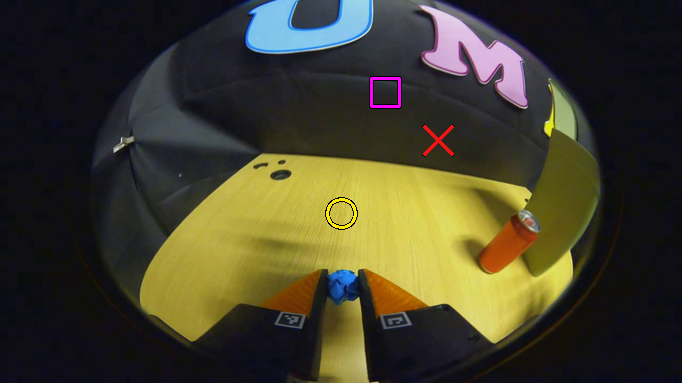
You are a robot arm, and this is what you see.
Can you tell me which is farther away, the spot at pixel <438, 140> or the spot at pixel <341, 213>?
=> spot at pixel <438, 140>
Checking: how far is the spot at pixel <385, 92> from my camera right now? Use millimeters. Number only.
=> 297
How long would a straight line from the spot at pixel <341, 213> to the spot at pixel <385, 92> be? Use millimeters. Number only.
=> 306
